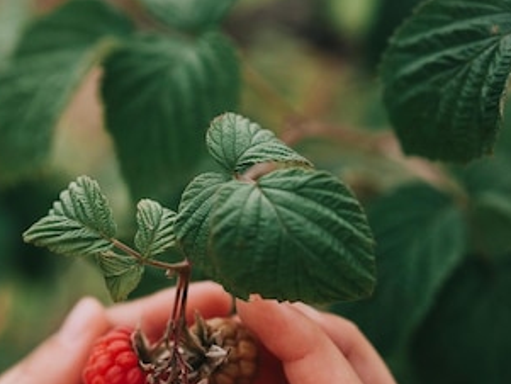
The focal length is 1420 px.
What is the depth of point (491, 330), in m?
0.401
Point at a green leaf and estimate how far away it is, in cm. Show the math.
Pixel: (279, 235)
Edge pixels: (177, 213), (372, 255)
Apparent size = √((372 - 177)² + (255 - 213)²) = 199 px
Physical size ≈ 4.2 cm
Depth = focal length · physical size / apparent size = 1420 · 4.2 / 199 = 30.0 cm
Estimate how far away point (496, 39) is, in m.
0.332
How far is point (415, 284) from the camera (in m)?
0.392
